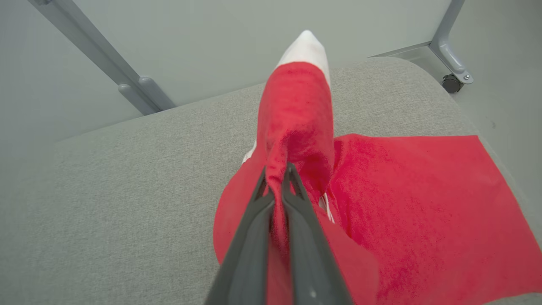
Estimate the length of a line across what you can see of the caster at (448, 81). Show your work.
Actual size ≈ 7.1 cm
Opposite edges: (443, 76), (458, 91)
Apparent size = √((458 − 443)² + (91 − 76)²) = 21 px
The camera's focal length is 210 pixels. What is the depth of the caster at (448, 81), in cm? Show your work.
Distance from the camera = focal length × actual size ÷ apparent size = 210 × 7.1 ÷ 21 = 71.0 cm
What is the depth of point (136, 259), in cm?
22.1
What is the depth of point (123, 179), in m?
0.276
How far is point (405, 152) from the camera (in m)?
0.216
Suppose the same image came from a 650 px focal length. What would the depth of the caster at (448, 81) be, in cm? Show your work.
Distance from the camera = focal length × actual size ÷ apparent size = 650 × 7.1 ÷ 21 = 219.8 cm
